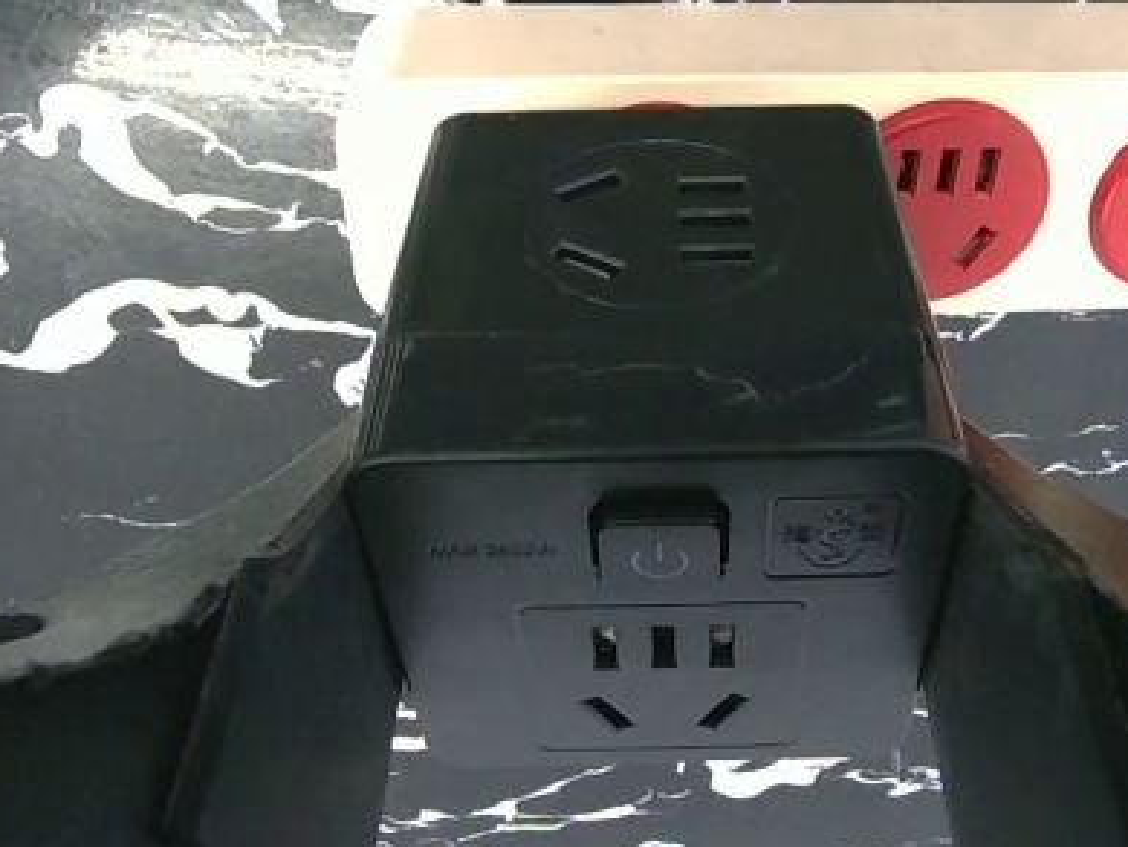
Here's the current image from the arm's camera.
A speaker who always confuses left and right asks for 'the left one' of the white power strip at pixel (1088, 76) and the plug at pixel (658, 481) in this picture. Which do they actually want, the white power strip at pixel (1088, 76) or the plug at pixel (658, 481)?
the white power strip
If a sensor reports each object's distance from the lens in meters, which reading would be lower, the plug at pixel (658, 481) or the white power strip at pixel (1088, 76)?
the plug
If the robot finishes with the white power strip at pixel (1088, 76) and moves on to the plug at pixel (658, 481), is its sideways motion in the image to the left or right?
left
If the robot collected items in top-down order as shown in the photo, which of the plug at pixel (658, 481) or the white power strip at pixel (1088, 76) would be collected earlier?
the white power strip
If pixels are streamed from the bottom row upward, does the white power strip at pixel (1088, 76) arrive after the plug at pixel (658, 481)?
yes
